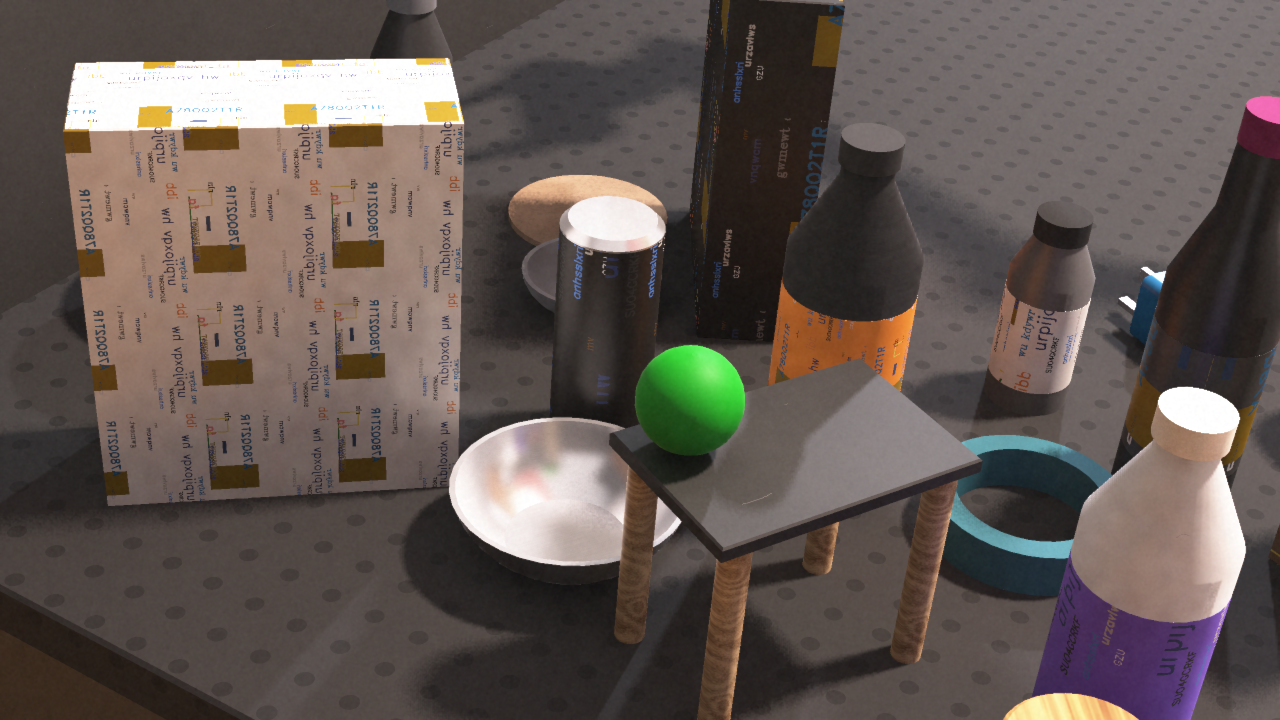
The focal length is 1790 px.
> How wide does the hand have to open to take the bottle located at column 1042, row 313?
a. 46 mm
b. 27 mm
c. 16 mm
a
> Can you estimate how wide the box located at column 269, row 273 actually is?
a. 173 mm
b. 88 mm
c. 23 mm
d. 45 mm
a
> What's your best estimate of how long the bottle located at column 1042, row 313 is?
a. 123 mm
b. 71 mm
a
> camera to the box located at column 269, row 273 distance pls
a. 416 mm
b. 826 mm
b
